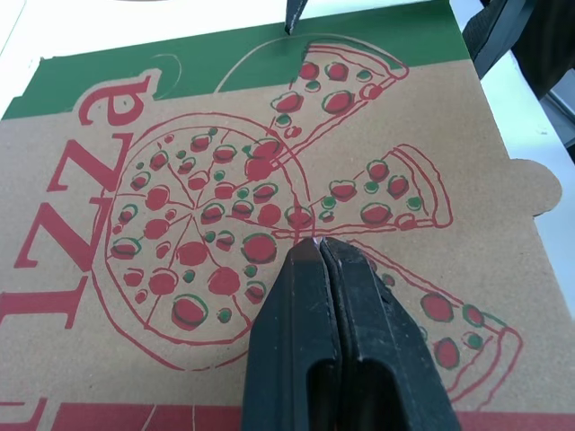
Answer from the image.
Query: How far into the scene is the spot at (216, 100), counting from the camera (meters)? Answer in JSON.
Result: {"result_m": 0.146}
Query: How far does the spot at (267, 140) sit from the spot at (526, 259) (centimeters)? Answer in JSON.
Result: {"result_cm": 8.9}
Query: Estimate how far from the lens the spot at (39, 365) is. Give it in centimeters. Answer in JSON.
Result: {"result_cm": 10.1}
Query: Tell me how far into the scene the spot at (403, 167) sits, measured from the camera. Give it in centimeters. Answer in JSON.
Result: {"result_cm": 11.3}
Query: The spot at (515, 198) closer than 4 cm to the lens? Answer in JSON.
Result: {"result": false}
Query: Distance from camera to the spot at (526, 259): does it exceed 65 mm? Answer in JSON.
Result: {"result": true}
